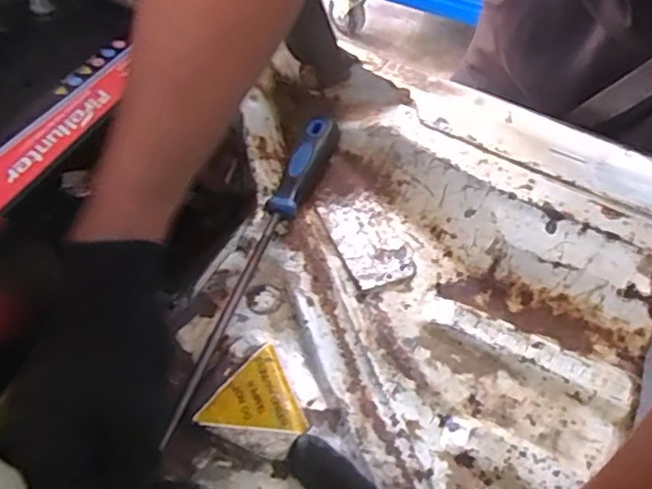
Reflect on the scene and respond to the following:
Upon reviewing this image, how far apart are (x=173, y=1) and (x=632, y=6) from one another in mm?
325

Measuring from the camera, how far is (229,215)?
0.55 metres

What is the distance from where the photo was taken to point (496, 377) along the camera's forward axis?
409 mm

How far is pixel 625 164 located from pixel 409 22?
58.23 inches

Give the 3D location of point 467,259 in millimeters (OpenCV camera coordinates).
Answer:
(106, 11, 460)

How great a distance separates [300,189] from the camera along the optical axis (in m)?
0.47

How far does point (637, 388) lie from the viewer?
401 millimetres

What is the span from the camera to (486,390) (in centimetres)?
40.4

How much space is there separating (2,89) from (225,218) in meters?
0.20

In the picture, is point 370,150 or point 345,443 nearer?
point 345,443

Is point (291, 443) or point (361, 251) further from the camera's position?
point (361, 251)

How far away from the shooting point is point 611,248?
0.44 metres

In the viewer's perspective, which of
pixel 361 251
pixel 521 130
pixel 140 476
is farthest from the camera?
pixel 521 130

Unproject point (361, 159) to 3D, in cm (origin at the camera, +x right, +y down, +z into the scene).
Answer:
(3.0, -7.2, 51.5)

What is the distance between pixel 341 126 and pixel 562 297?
221 millimetres

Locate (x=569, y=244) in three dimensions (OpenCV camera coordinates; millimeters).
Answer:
(177, 0, 444)

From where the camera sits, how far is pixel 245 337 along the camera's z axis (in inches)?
15.98

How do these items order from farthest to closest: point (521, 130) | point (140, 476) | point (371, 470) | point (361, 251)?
point (521, 130) → point (361, 251) → point (371, 470) → point (140, 476)

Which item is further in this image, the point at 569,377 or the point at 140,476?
the point at 569,377

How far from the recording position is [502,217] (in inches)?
17.94

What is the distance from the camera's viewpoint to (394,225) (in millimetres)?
481

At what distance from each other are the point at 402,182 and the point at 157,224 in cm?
22.5

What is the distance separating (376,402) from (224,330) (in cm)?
11.1
